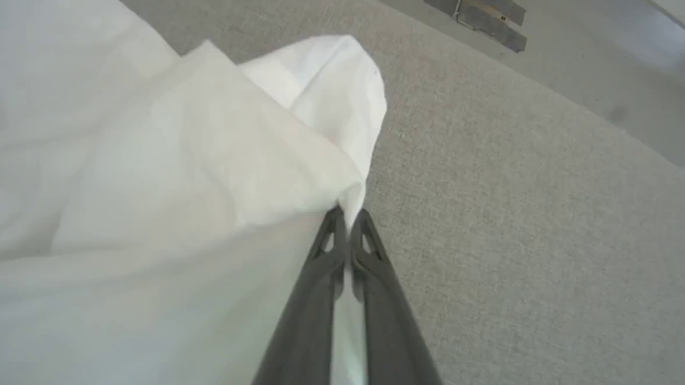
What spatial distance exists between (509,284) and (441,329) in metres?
0.051

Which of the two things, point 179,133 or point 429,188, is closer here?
point 179,133

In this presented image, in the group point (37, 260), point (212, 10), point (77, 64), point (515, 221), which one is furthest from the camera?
point (515, 221)

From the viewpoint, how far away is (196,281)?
0.382 feet

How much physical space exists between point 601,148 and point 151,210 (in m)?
0.291

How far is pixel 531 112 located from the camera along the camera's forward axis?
20.1 centimetres

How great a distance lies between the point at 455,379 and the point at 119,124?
20.4 cm

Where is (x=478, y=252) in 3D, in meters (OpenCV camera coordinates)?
(0.078, 0.034, 0.167)

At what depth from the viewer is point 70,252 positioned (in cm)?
11.4

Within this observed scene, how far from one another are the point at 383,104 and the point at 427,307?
0.111 m

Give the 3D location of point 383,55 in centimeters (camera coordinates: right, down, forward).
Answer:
(2.5, -8.5, 17.8)

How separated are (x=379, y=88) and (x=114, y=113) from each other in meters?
0.129

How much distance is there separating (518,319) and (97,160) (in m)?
0.229

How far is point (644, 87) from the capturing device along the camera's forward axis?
2.506 feet

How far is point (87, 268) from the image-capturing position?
0.367ft

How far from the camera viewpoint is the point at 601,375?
0.178 m

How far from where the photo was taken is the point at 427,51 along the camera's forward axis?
18.9 cm

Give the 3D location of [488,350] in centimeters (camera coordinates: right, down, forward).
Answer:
(8.0, 8.6, 16.0)

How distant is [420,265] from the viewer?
0.515 feet

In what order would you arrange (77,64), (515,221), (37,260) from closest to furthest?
(37,260)
(77,64)
(515,221)

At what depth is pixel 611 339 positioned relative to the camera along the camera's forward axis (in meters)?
0.184

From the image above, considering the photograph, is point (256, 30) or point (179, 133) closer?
point (179, 133)

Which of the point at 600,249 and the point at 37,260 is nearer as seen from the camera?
the point at 37,260
